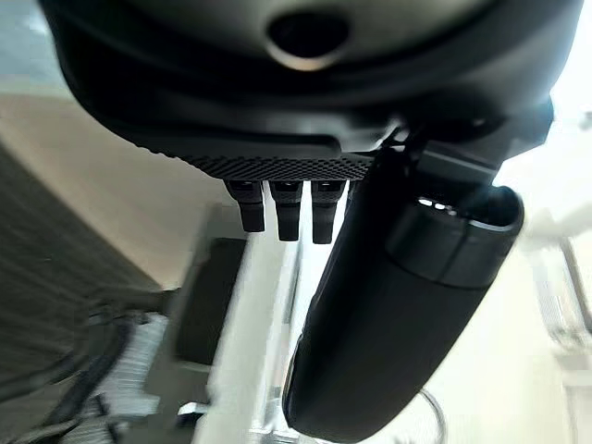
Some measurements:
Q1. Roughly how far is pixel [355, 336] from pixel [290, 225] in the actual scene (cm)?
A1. about 12.0 centimetres

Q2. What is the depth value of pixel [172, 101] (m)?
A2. about 0.052 metres

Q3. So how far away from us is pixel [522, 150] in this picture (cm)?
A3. about 5.4 centimetres

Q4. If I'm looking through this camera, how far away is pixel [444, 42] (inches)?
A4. about 1.8 inches

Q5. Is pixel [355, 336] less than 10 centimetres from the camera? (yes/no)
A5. yes

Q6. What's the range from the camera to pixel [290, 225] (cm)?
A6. about 18.4 centimetres

